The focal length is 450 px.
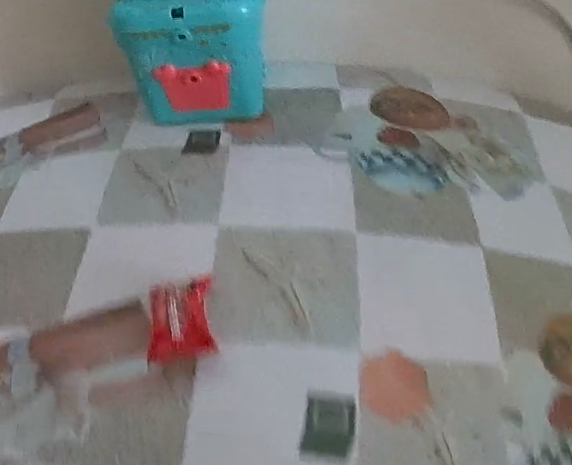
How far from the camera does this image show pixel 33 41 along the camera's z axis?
27.8 cm

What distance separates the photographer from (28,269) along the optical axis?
0.664ft

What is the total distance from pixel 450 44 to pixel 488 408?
24.4 cm

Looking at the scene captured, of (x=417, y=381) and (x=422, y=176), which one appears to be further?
(x=422, y=176)

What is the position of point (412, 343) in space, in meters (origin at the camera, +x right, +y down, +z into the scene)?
(0.055, 0.043, 0.181)

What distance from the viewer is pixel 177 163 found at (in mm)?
246

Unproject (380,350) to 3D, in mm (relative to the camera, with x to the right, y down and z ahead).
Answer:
(40, 46, 178)

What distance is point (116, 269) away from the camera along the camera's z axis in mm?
201

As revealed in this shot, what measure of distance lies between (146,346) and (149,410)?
0.029 meters

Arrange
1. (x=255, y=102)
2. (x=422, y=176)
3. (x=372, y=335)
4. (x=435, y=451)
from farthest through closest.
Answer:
(x=255, y=102) > (x=422, y=176) > (x=372, y=335) > (x=435, y=451)

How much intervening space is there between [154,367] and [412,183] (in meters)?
0.164

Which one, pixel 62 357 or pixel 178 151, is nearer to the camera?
pixel 62 357

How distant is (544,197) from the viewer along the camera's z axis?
0.242 metres

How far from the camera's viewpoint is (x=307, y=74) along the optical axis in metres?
0.302

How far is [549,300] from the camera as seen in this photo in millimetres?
198

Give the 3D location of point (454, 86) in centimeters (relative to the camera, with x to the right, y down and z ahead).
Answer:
(12.5, -11.3, 30.0)

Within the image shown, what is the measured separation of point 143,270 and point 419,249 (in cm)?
13.2

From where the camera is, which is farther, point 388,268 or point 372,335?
point 388,268

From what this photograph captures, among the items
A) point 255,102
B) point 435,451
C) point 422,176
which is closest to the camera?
point 435,451

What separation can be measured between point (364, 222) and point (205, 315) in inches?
3.71

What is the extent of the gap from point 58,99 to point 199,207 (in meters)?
0.168

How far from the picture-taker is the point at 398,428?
0.158 m

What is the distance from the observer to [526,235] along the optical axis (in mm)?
222
